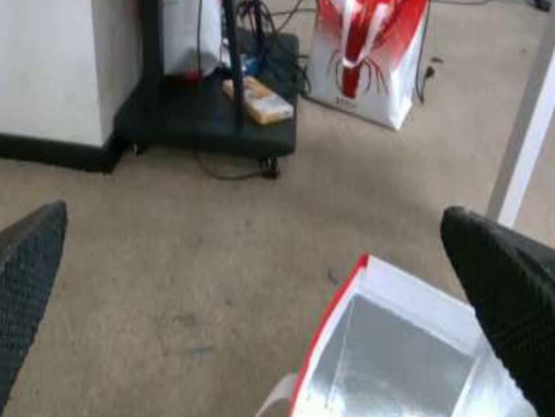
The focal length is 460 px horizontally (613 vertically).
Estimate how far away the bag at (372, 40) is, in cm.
118.4
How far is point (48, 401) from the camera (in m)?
0.60
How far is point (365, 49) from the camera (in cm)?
118.0
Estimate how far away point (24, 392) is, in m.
0.61
